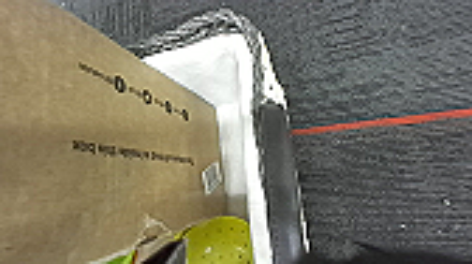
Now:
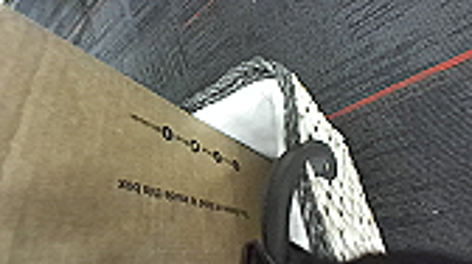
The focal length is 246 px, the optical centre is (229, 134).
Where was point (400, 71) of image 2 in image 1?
[358, 111]
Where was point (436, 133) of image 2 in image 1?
[370, 187]
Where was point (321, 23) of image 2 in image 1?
[299, 32]
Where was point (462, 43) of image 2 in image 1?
[424, 104]
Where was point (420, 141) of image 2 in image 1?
[351, 190]
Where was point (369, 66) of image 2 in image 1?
[330, 95]
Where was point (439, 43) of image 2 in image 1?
[403, 96]
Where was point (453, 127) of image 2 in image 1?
[387, 187]
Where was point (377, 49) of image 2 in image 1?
[344, 80]
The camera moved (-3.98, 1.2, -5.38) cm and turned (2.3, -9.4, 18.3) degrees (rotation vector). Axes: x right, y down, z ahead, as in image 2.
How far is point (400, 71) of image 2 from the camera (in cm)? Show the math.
Same point in image 1: (358, 111)
Lens distortion: small
With the camera's turn undone = (358, 111) rotated by (-2.3, 9.4, -18.3) degrees = (399, 69)
Disparity in y = 69 - 71 = -2 px, too small to triangulate
Depth by eye: about 32.8 cm
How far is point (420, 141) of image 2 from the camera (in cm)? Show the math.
Same point in image 1: (351, 190)
Lens distortion: small
With the camera's turn undone = (351, 190) rotated by (-2.3, 9.4, -18.3) degrees = (422, 154)
Disparity in y = 154 - 141 = 13 px
Pixels from centre = 154 - 134 = 20 px
Depth = (focal length * move down - pixels from centre * move ahead) / disparity = (246 * 1.2 - 20 * (-5.38)) / 13 = (295.2 - (-107.6)) / 13 = 402.8 / 13 = 31.0 cm
